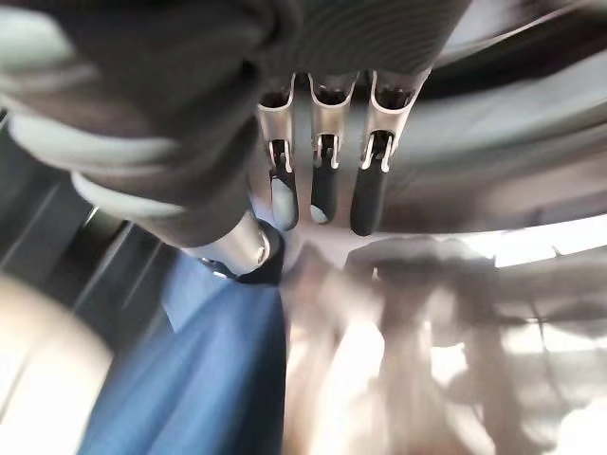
<question>Find the depth of the spot at <480, 397>.</question>
<answer>about 6.0in</answer>
<question>Tell me the distance between the camera and the spot at <351, 379>.</question>
<answer>about 6.5in</answer>
<question>If I'm looking through this camera, how far away is the spot at <460, 191>?</question>
<answer>about 6.6in</answer>
<question>From where this photo was taken, how far away is the spot at <553, 374>?</question>
<answer>about 5.9in</answer>
